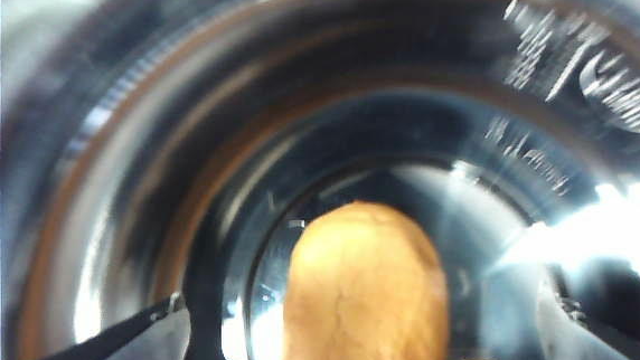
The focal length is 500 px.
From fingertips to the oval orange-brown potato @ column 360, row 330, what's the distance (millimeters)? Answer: 19
